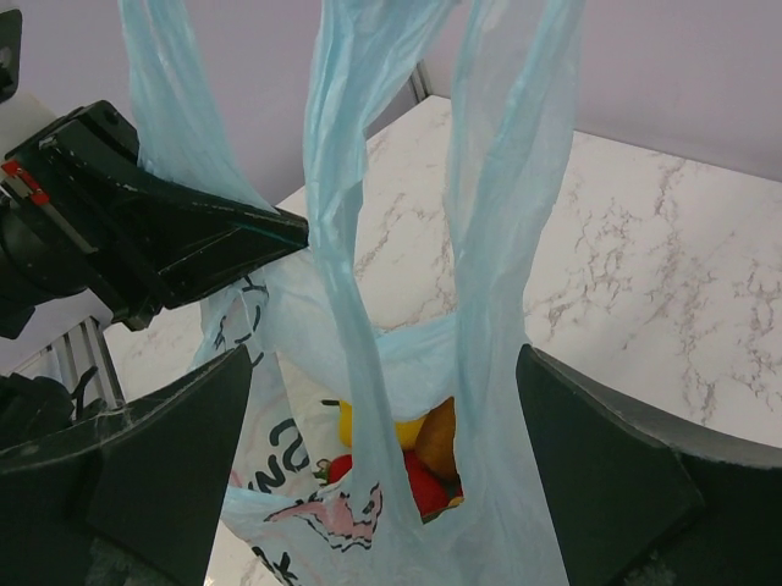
What's the lateral misalignment of the plastic bag seen at [351, 531] relative to the jaws? Measure in centimeters.
1.3 cm left.
What's the range from the camera to the plastic bag seen at [351, 531]? Measure in centimeters.
Roughly 18.8 cm.
